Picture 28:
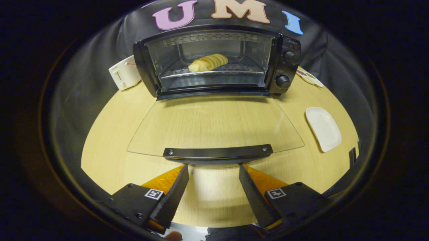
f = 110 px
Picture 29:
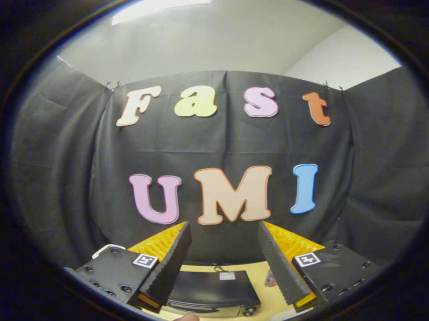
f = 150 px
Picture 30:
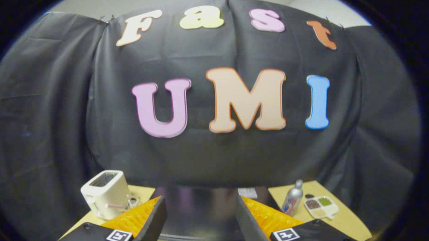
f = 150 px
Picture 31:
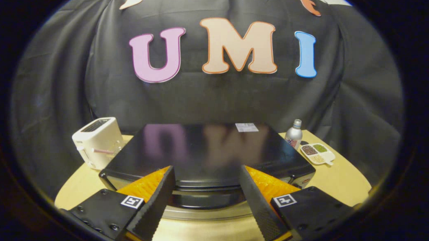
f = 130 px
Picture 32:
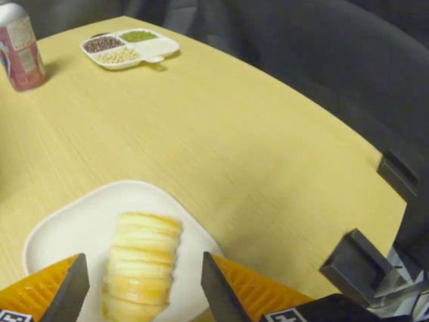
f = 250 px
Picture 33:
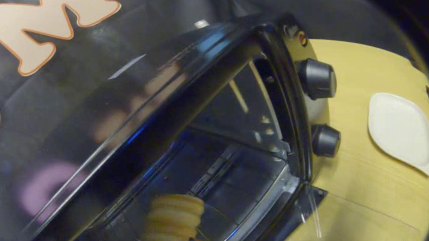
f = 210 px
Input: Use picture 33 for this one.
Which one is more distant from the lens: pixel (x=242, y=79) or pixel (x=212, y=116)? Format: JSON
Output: {"answer": "pixel (x=212, y=116)"}
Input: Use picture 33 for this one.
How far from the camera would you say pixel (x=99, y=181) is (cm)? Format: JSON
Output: {"answer_cm": 5.7}
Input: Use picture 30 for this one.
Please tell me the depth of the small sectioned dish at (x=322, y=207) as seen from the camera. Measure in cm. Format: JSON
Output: {"answer_cm": 38.9}
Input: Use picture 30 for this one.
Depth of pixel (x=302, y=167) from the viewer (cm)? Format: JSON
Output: {"answer_cm": 66.4}
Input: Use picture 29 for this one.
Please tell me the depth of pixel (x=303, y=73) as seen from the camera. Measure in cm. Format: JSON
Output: {"answer_cm": 127.9}
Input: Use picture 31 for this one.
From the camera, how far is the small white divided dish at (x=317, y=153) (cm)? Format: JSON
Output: {"answer_cm": 41.2}
